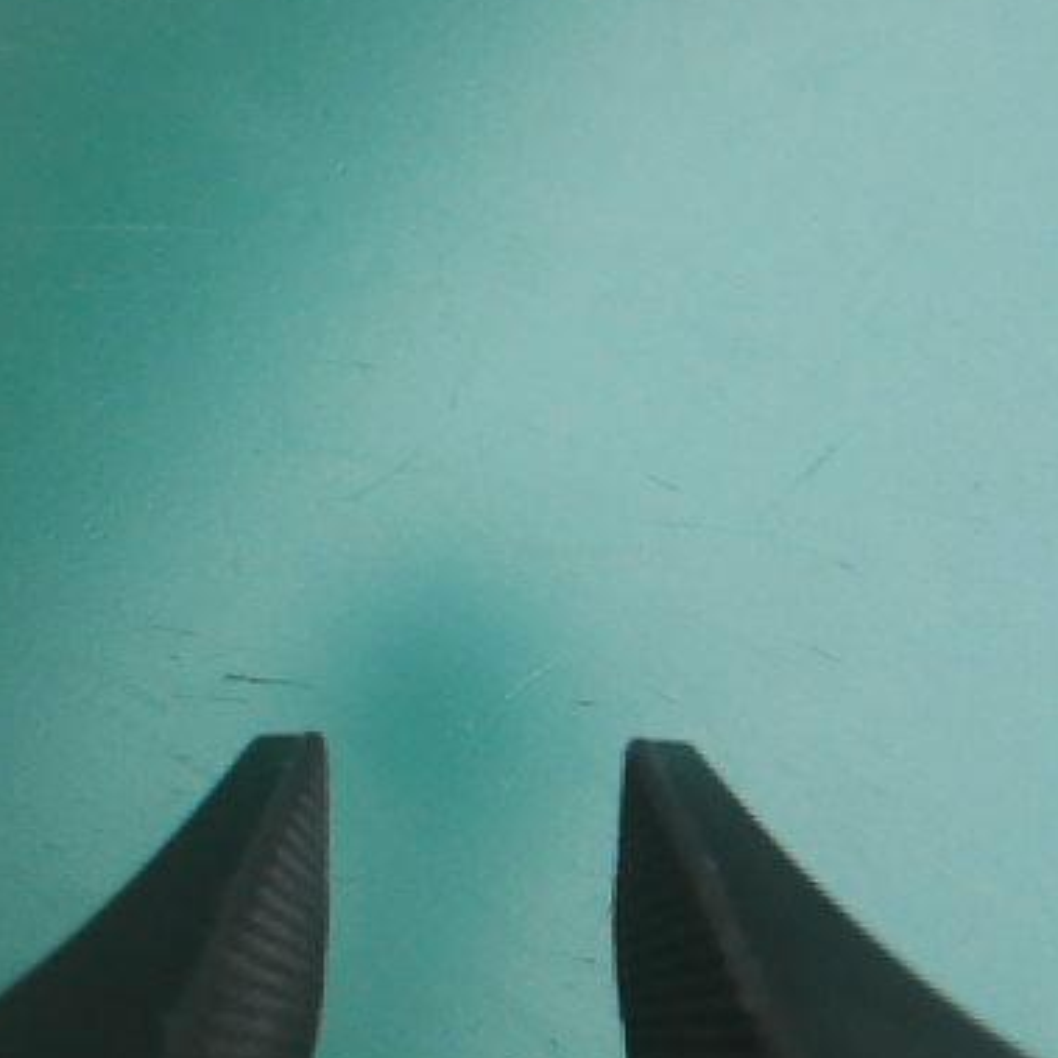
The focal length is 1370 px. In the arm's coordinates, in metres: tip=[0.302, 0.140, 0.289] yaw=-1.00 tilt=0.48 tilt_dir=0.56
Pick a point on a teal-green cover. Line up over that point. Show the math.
Teal-green cover: pixel (462, 288)
Going straight down, the gripper lands at: (452, 711)
Gap right in the picture ≈ 0.001 m
Gap up in the picture ≈ 0.103 m
Picture right, in the arm's axes = (cos(yaw), sin(yaw)) = (cos(-1.00), sin(-1.00)) = (0.540, -0.841)
Picture up, in the arm's axes = (-sin(yaw), cos(yaw)) = (0.841, 0.540)
Move = gap right · picture right + gap up · picture up = 0.001 · (0.540, -0.841) + 0.103 · (0.841, 0.540) = (0.087, 0.055) m
Goal = tip + move = (0.302, 0.140) + (0.087, 0.055) = (0.389, 0.195) m
Distance to move = √(0.087² + 0.055²) = 0.103 m
Lined up to begin with (within 0.02 m)? 0.103 ≥ 0.02, so no
